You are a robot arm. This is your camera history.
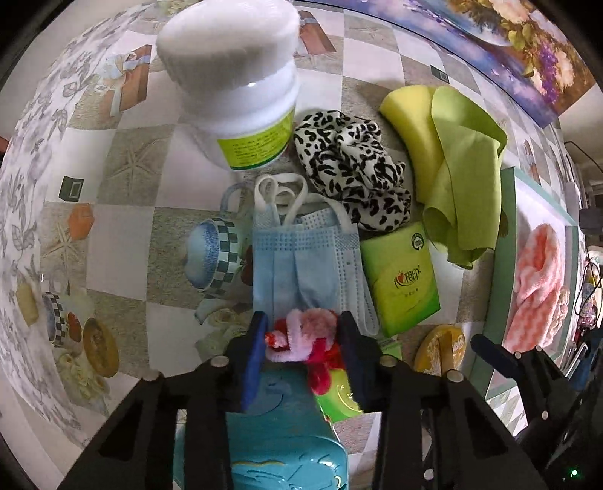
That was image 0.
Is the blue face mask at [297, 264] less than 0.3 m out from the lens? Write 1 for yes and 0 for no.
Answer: 1
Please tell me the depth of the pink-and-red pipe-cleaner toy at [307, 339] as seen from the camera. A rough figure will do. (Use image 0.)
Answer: 0.11 m
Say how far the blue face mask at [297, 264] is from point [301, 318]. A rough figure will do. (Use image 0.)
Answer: 0.03 m
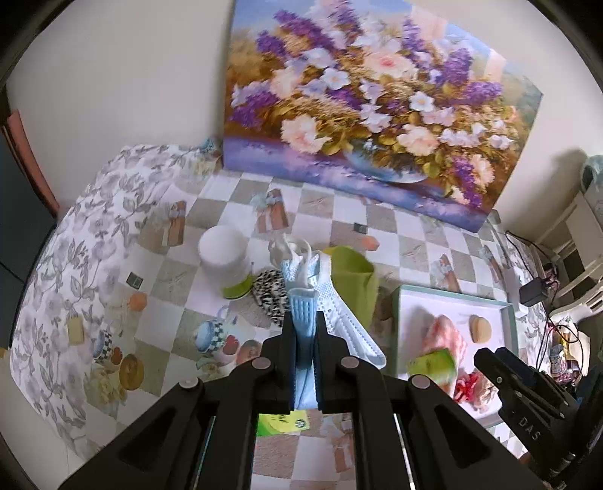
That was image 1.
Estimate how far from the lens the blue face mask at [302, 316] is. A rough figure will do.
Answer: 0.11 m
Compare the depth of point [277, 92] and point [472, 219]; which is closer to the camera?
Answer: point [277, 92]
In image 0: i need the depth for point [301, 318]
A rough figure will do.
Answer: 0.11 m
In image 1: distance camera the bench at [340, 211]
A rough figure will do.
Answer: 0.41 m
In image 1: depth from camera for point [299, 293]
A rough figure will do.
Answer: 0.11 m
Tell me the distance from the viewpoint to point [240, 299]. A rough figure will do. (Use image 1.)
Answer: 0.31 m
